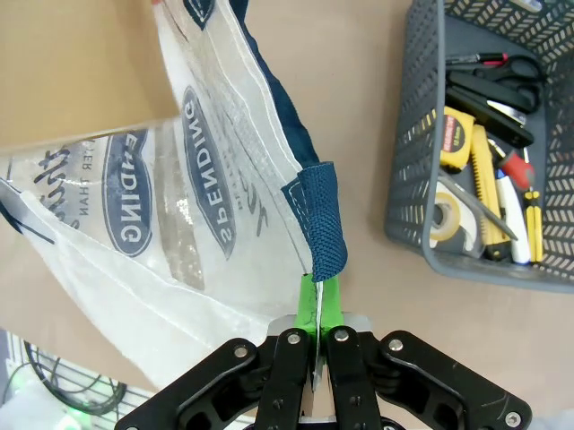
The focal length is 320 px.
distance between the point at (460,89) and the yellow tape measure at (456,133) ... 0.053m
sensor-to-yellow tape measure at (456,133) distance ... 0.297m
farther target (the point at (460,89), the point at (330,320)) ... the point at (460,89)
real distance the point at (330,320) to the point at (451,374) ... 0.050m
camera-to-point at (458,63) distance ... 0.311m
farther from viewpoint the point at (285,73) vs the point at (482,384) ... the point at (285,73)
